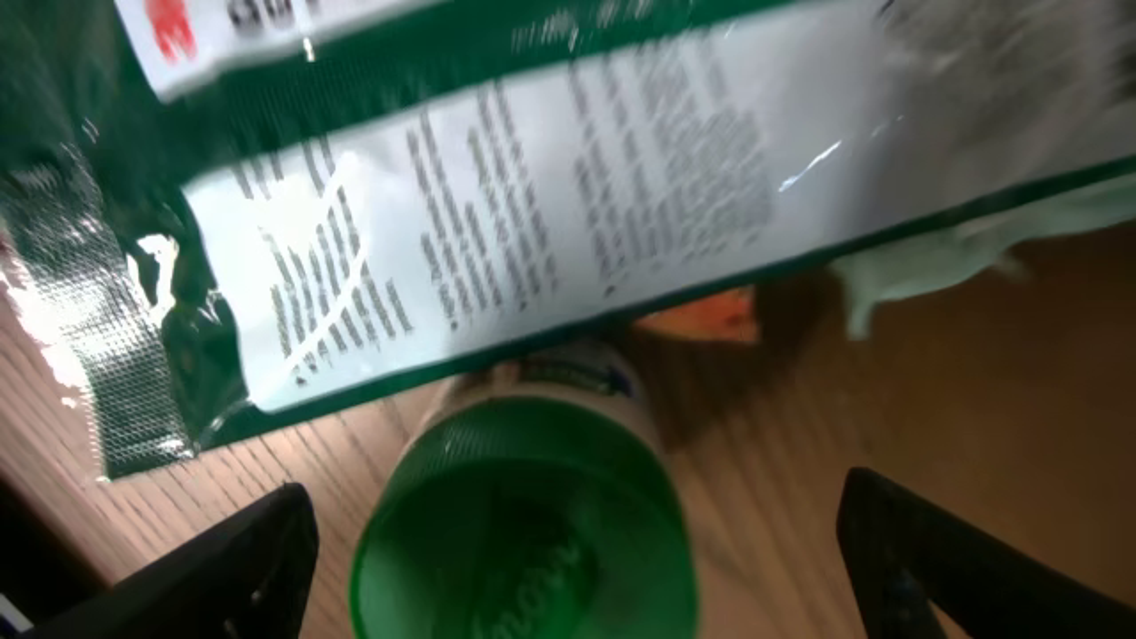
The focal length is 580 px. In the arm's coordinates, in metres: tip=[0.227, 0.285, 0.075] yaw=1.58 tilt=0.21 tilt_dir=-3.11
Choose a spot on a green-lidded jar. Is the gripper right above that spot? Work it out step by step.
Green-lidded jar: pixel (522, 544)
Going straight down, the gripper lands at: (561, 528)
Gap right in the picture ≈ -0.006 m
Gap up in the picture ≈ -0.002 m
Picture right, in the arm's axes = (cos(yaw), sin(yaw)) = (cos(1.58), sin(1.58)) = (-0.009, 1.000)
Picture up, in the arm's axes = (-sin(yaw), cos(yaw)) = (-1.000, -0.009)
Move = gap right × picture right + gap up × picture up = -0.006 × (-0.009, 1.000) + (-0.002) × (-1.000, -0.009) = (0.002, -0.006) m
Goal = tip + move = (0.227, 0.285) + (0.002, -0.006) = (0.229, 0.279) m
Length of the move = √(0.002² + (-0.006)²) = 0.006 m
Lined up (within 0.02 m)? 0.006 < 0.02, so yes
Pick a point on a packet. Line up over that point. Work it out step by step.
Packet: pixel (345, 196)
Going straight down, the gripper lands at: (561, 528)
Gap right in the picture ≈ -0.043 m
Gap up in the picture ≈ 0.052 m
Picture right, in the arm's axes = (cos(yaw), sin(yaw)) = (cos(1.58), sin(1.58)) = (-0.009, 1.000)
Picture up, in the arm's axes = (-sin(yaw), cos(yaw)) = (-1.000, -0.009)
Move = gap right × picture right + gap up × picture up = -0.043 × (-0.009, 1.000) + 0.052 × (-1.000, -0.009) = (-0.052, -0.043) m
Goal = tip + move = (0.227, 0.285) + (-0.052, -0.043) = (0.175, 0.242) m
Length of the move = √((-0.052)² + (-0.043)²) = 0.067 m
Lined up before moving (within 0.02 m)? 0.067 ≥ 0.02, so no
